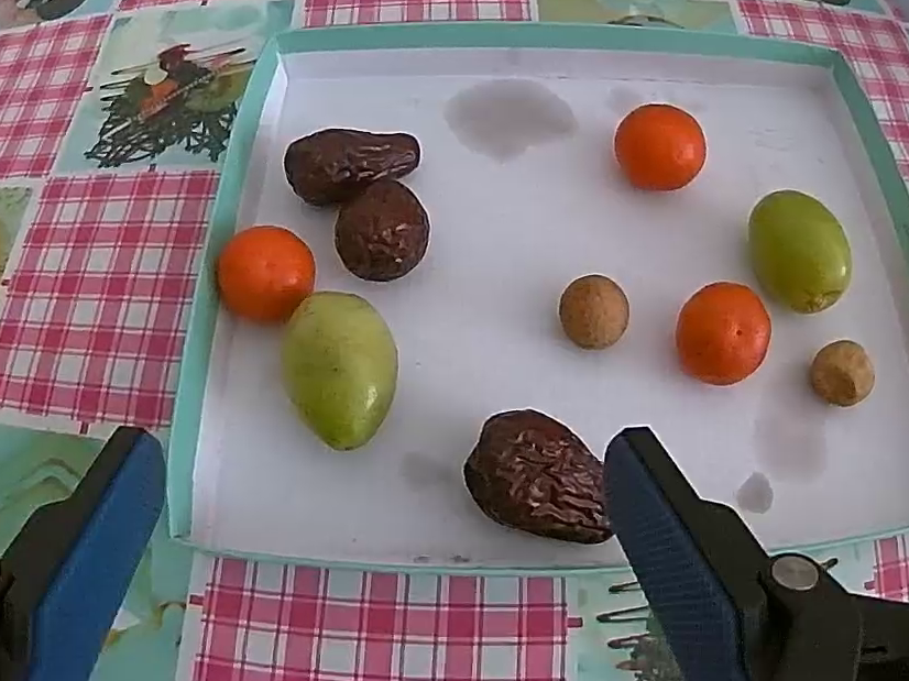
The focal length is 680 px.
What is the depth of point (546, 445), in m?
0.193
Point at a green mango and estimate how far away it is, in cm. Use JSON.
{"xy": [341, 363], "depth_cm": 20.9}
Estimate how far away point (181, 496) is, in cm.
20.9
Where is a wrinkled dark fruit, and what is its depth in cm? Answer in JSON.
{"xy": [532, 472], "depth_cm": 18.9}
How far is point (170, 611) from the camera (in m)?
0.202
